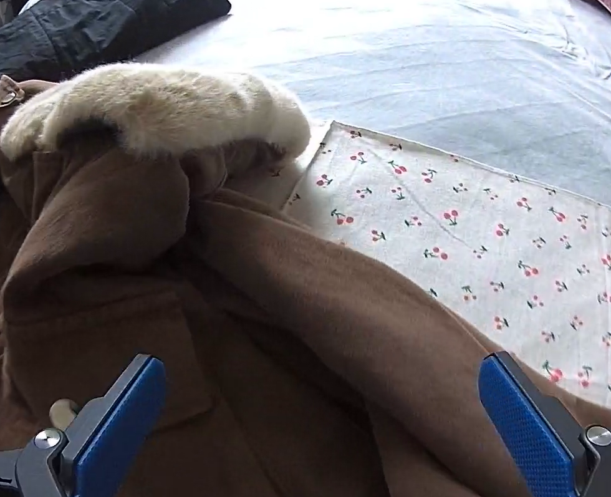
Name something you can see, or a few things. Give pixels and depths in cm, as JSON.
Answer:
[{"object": "cherry-print cloth", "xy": [542, 258], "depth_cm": 23.9}]

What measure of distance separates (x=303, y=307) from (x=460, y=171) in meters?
0.19

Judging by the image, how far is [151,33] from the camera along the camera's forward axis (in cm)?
43.3

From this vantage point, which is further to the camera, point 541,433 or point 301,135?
point 301,135

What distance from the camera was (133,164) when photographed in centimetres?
16.6

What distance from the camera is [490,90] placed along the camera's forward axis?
35.1 centimetres

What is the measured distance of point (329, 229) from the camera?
25.5 cm

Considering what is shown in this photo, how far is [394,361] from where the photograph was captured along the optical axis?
0.511 feet

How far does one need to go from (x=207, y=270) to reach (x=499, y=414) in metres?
0.16

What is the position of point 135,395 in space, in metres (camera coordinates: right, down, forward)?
(-0.044, 0.038, 0.087)

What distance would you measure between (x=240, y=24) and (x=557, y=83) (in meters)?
0.42

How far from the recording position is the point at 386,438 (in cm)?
15.7

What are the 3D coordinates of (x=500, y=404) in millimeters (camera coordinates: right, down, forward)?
(54, 44, 91)

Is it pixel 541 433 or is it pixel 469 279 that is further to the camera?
pixel 469 279

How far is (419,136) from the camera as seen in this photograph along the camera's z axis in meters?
0.31

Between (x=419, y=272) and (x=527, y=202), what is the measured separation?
119 millimetres

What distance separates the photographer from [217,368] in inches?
7.18

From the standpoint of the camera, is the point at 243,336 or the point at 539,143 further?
the point at 539,143
